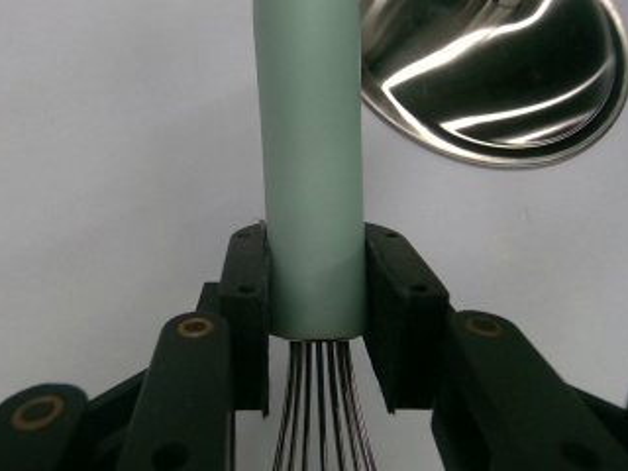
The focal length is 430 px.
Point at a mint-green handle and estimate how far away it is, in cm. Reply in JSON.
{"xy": [307, 34], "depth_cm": 8.1}
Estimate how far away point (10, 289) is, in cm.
14.3
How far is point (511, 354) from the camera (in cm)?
6.4
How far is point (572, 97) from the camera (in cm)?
18.6
